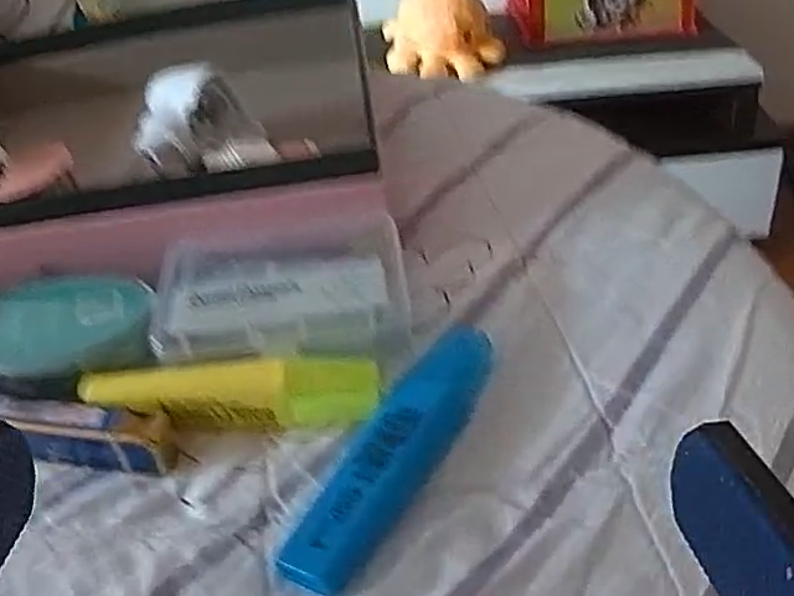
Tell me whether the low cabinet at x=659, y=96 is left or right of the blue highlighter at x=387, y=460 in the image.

right

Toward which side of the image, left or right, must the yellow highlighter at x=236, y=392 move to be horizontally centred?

right

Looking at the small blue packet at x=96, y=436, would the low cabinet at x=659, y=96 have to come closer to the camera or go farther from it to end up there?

closer

